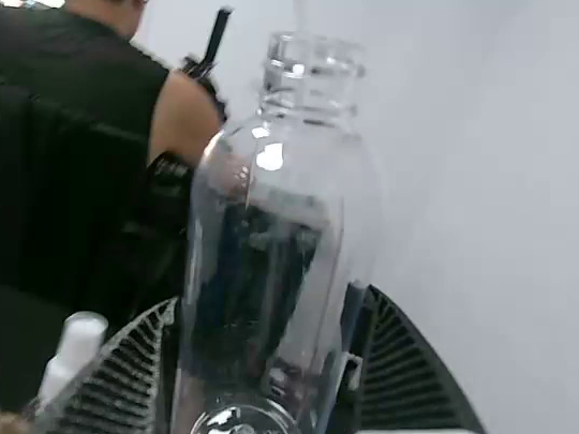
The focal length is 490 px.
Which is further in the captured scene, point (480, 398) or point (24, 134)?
point (480, 398)

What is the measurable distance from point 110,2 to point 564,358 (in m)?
0.88

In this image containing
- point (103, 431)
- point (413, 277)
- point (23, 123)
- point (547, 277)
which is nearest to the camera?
point (103, 431)

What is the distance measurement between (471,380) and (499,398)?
72mm

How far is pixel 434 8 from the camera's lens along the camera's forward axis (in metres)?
1.04

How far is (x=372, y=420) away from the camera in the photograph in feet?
0.29

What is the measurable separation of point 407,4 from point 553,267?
62.9 centimetres

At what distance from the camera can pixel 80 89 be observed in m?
0.64

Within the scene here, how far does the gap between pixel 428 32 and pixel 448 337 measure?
638 millimetres

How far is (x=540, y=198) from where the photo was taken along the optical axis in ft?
2.81

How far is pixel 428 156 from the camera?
106.1 cm

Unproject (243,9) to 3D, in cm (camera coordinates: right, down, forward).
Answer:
(-12.1, -55.2, 129.3)

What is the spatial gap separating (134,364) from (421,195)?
3.385ft

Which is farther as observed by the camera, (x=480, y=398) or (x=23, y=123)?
(x=480, y=398)

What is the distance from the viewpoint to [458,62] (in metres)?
1.01

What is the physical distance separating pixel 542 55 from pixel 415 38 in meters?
0.28

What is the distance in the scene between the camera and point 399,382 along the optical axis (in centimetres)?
9.5

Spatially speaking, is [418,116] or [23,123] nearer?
[23,123]

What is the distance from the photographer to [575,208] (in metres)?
0.80

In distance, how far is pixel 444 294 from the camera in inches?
40.34

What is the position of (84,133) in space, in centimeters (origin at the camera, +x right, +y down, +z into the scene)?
(-26.7, -10.9, 62.4)

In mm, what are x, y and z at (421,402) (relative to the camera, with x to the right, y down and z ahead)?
(24, 34, 91)

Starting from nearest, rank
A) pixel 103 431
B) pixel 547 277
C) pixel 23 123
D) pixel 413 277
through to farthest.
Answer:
pixel 103 431 < pixel 23 123 < pixel 547 277 < pixel 413 277
